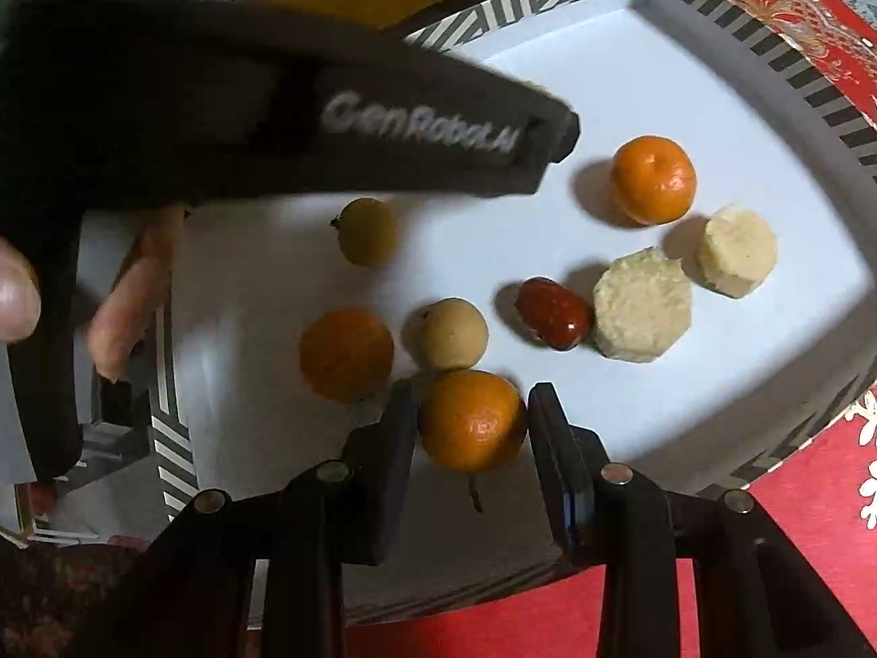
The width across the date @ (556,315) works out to 1.8 cm.
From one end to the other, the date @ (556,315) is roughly 2.7 cm.
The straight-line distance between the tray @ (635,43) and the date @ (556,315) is 16.3 cm.
